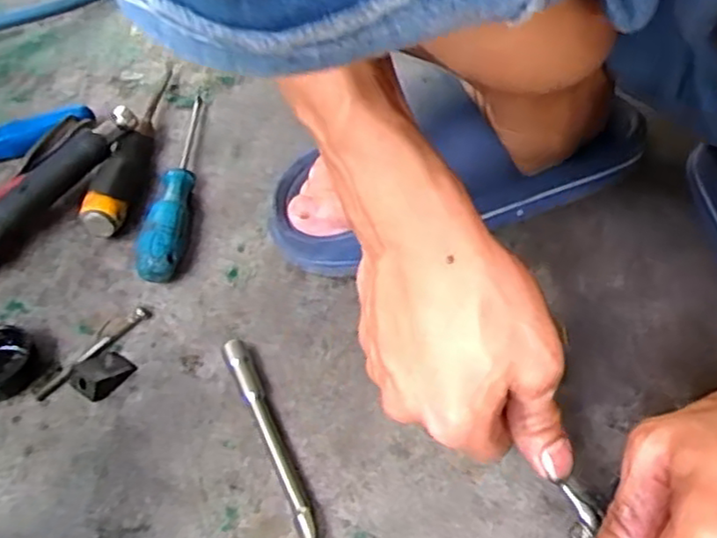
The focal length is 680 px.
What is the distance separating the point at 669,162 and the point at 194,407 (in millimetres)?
381

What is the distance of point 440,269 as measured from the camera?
0.27 meters

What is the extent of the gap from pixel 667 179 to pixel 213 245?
335 millimetres

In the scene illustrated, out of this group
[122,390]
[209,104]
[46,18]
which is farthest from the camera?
[46,18]

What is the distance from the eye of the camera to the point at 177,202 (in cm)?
47.6

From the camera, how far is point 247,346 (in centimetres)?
41.5

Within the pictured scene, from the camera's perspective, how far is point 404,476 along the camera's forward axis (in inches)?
13.98

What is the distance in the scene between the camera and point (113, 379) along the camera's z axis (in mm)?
401

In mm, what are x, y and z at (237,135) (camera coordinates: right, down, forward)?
(-98, -108, 557)

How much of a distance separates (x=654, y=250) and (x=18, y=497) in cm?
40.4

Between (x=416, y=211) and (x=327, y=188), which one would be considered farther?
(x=327, y=188)

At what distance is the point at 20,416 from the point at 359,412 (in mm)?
190

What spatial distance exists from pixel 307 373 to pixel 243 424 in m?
0.05

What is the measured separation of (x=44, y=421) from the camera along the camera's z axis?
39.5cm

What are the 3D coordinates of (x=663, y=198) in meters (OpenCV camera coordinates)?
(0.222, -0.051, 0.483)

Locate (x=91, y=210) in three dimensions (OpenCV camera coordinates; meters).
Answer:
(-0.177, -0.039, 0.463)

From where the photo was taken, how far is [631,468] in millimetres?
268

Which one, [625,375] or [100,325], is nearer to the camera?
[625,375]

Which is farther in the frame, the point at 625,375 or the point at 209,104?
the point at 209,104

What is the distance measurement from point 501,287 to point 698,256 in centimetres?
23.3

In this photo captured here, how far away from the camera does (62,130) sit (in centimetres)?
53.0

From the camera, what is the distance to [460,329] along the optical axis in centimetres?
27.3

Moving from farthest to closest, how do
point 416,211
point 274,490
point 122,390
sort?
point 122,390, point 274,490, point 416,211
